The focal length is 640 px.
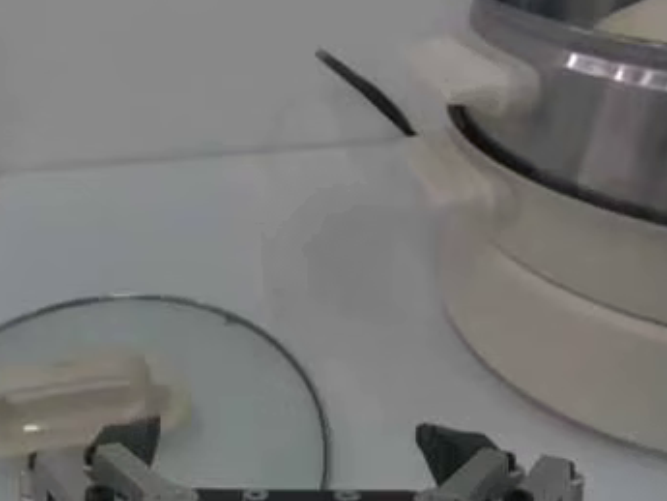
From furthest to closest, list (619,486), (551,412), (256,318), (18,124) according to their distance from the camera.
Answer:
(18,124) → (256,318) → (551,412) → (619,486)

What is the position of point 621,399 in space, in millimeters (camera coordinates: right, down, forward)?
(155, 81, 362)

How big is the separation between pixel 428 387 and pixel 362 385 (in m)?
0.042

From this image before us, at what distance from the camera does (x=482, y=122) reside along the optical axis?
36.7 cm

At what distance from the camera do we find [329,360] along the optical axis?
43.1 cm

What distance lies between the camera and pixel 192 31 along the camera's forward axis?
59.7cm

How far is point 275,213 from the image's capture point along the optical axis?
0.585 meters

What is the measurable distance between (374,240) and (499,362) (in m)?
0.180

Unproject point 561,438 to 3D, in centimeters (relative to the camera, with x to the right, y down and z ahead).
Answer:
(13.3, 11.1, 38.7)

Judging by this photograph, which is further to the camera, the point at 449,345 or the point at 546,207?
the point at 449,345

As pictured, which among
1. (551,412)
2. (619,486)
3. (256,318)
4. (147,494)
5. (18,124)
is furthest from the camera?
(18,124)

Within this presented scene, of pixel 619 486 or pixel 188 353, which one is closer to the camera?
pixel 619 486

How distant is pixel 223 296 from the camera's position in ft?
1.579

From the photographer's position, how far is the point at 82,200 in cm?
59.4

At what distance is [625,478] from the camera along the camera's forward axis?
36.6 cm

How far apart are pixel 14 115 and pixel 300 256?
12.56 inches

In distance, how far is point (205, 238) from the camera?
0.546m

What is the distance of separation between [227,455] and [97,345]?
131mm

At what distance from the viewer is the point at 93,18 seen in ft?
1.863

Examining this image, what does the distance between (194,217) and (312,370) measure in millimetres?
220

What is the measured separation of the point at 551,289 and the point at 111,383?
24.5cm

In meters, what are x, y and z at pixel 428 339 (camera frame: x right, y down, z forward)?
(0.065, 0.062, 0.454)

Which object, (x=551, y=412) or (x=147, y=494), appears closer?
(x=147, y=494)
